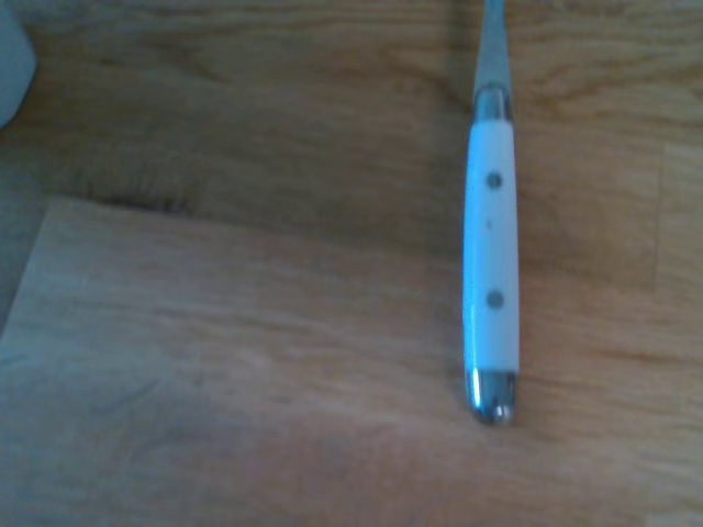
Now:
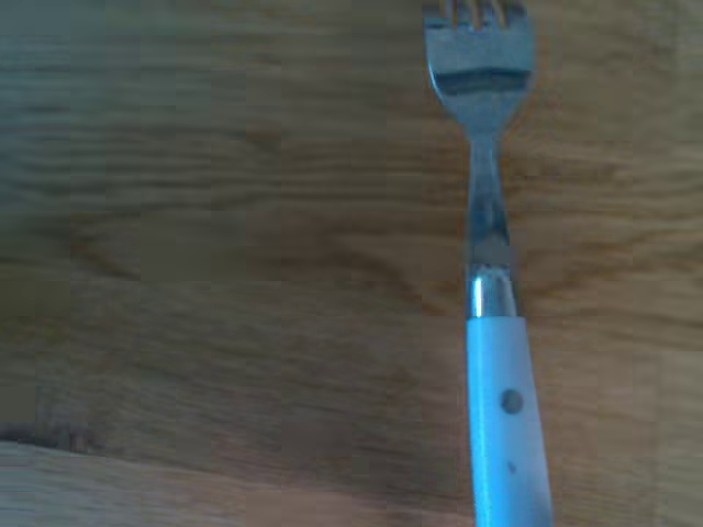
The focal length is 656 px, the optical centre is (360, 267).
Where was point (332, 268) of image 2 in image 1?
[388, 78]
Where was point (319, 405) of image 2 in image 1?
[374, 183]
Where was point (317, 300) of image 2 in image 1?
[375, 102]
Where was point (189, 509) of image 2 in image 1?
[265, 259]
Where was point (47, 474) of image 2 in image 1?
[148, 231]
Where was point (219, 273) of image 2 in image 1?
[293, 80]
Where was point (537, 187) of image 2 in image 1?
[564, 16]
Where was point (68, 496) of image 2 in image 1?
[165, 248]
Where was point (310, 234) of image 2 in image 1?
[370, 51]
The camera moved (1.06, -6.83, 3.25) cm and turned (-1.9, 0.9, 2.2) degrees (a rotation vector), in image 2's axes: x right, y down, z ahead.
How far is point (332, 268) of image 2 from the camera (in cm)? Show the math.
In image 1: (388, 78)
Lens distortion: small
With the camera's turn undone = (388, 78) rotated by (1.9, -0.9, -2.2) degrees = (370, 54)
Disparity in y = 54 - 268 = -214 px
Pixels from centre = 54 - 267 = -213 px
Depth = (focal length × move down - pixels from centre × move ahead) / disparity = (656 × (-6.83) - (-213) × 3.25) / (-214) = (-4480.48 - (-692.25)) / (-214) = -3788.23 / (-214) = 17.7 cm
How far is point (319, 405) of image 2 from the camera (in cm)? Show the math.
In image 1: (374, 183)
Lens distortion: small
With the camera's turn undone = (374, 183) rotated by (1.9, -0.9, -2.2) degrees = (360, 161)
Disparity in y = 161 - 405 = -244 px
Pixels from centre = 161 - 267 = -106 px
Depth = (focal length × move down - pixels from centre × move ahead) / disparity = (656 × (-6.83) - (-106) × 3.25) / (-244) = (-4480.48 - (-344.5)) / (-244) = -4135.98 / (-244) = 17.0 cm
